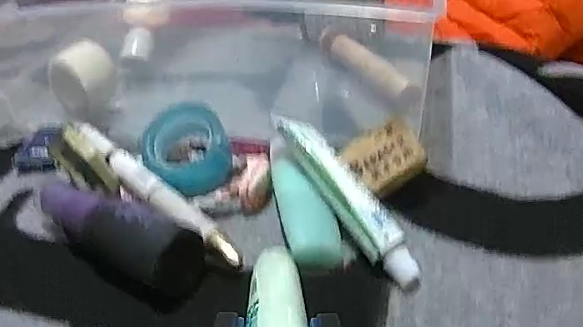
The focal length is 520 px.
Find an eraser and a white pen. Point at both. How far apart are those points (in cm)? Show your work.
Eraser: at (385, 156), depth ≈ 20.8 cm
White pen: at (156, 185), depth ≈ 21.2 cm
Gap in the image plane ≈ 9.6 cm
Depth gap = 21.2 − 20.8 = 0.4 cm
Straight-line distance = √(gap in the image plane² + depth gap²) = √(9.6² + 0.4²) = 9.6 cm
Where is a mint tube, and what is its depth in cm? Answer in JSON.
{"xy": [306, 219], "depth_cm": 18.8}
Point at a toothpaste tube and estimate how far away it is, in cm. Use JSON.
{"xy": [347, 194], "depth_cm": 19.1}
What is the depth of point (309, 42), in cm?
20.4
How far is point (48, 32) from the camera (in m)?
0.234
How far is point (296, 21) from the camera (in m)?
0.199
